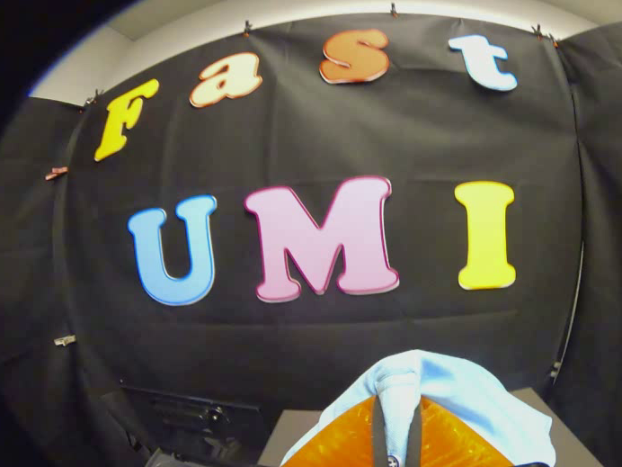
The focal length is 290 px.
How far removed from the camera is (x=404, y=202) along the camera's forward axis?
669 mm

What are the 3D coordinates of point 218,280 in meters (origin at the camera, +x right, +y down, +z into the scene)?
(-0.248, 0.128, 0.745)

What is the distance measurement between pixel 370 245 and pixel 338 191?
0.17 m

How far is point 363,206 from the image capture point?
2.255 ft

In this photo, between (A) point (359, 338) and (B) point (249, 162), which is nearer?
(A) point (359, 338)

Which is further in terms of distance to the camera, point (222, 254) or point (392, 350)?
point (222, 254)

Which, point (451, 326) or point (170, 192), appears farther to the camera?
point (170, 192)

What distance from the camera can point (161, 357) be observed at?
0.78 meters

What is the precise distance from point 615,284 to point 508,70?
0.80 meters

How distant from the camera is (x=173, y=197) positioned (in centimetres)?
78.4

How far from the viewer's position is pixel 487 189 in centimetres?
62.8

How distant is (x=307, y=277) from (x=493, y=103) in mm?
738

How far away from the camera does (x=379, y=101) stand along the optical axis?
695 millimetres

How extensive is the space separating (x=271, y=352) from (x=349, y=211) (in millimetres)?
454

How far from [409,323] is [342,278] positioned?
209 mm

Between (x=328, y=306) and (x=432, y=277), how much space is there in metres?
0.27

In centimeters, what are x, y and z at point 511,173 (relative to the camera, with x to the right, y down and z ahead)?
(49.6, -20.3, 62.0)

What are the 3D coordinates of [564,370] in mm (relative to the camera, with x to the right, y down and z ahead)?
(740, 461, 541)

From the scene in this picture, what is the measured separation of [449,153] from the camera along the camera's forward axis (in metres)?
0.65

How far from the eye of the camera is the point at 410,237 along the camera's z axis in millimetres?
662

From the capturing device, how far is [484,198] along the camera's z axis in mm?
629
